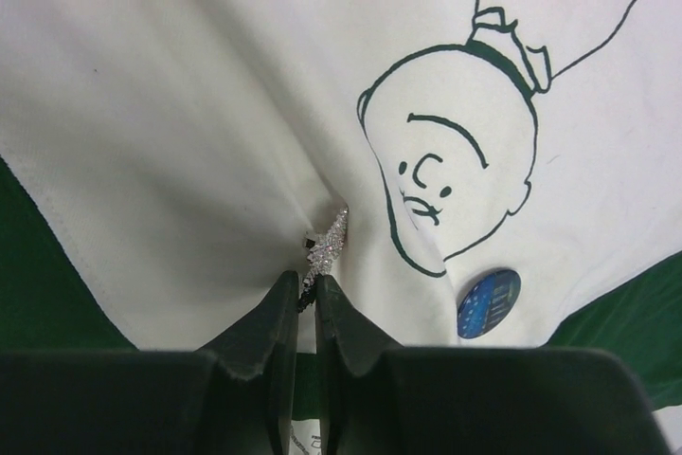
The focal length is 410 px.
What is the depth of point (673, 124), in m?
0.202
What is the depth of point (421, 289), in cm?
18.6
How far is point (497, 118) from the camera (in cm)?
16.3
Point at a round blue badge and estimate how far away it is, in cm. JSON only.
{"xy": [488, 303], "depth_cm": 21.0}
